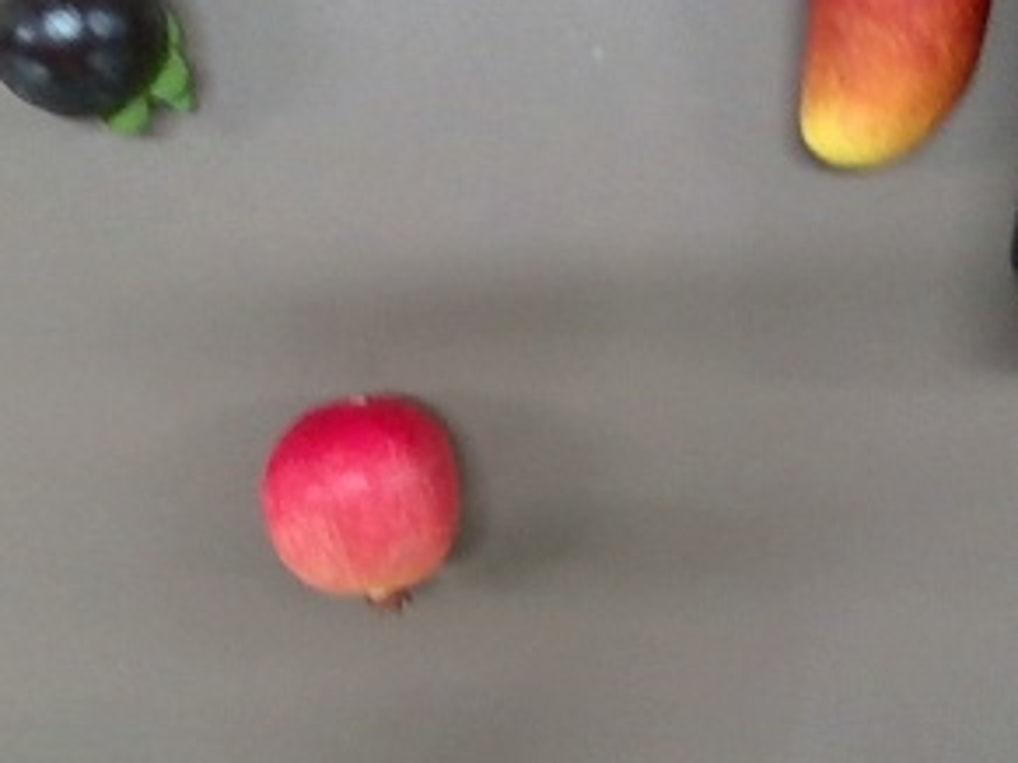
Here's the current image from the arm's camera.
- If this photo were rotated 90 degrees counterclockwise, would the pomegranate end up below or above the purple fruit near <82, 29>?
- Above
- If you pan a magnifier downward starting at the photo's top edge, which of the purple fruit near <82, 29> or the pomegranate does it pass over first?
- The purple fruit
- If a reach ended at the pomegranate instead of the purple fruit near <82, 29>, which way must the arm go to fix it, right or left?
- Left
